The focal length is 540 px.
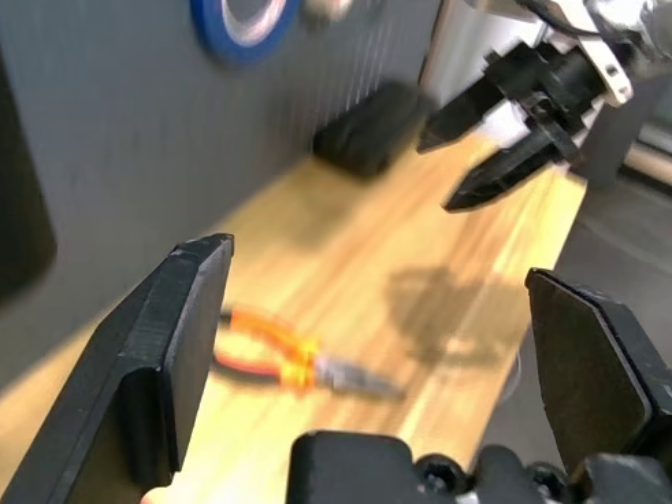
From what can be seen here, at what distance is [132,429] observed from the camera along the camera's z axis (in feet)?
0.27

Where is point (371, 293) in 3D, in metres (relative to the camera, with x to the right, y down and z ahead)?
(0.030, 0.037, 0.472)

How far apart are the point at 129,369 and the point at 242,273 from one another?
40.4 centimetres

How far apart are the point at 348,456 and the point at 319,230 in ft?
1.53

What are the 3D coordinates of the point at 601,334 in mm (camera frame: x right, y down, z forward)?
(47, 15, 94)

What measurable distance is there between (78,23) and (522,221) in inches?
17.45

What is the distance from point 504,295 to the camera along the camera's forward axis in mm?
483

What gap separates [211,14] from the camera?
34.2 cm

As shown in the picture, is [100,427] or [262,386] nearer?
[100,427]

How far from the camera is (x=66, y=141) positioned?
299 millimetres

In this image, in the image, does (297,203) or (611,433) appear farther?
(297,203)

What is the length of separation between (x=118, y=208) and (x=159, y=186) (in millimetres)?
38

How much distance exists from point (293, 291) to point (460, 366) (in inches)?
6.05

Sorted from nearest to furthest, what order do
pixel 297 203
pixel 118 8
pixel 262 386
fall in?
pixel 118 8 < pixel 262 386 < pixel 297 203

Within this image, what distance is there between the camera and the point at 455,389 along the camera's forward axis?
0.41 meters

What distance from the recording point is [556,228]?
55.7 centimetres

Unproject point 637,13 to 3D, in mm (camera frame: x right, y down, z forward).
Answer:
(212, -168, 368)

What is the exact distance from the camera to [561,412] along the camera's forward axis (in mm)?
104

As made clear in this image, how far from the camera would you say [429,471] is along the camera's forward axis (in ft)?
0.21

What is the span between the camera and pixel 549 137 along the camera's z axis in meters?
0.35

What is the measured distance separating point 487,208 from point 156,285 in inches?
20.21

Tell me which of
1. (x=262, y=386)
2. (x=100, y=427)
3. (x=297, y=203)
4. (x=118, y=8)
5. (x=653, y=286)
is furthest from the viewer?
(x=653, y=286)

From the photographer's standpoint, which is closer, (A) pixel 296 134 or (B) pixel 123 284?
(B) pixel 123 284
